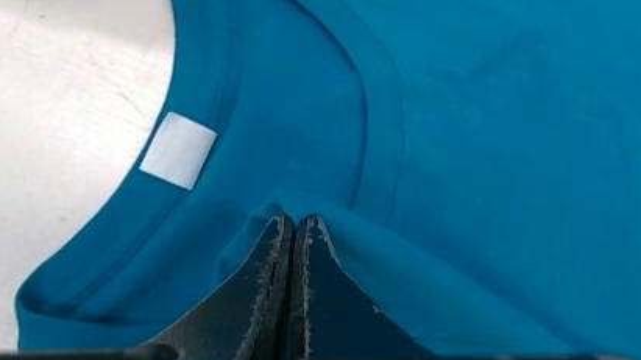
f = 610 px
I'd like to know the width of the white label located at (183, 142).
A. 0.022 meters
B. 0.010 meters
A.
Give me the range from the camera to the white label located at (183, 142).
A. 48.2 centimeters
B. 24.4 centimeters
B.
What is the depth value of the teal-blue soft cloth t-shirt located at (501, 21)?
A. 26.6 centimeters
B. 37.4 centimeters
A.
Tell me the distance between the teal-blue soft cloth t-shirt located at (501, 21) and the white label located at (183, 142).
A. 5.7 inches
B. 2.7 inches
A.
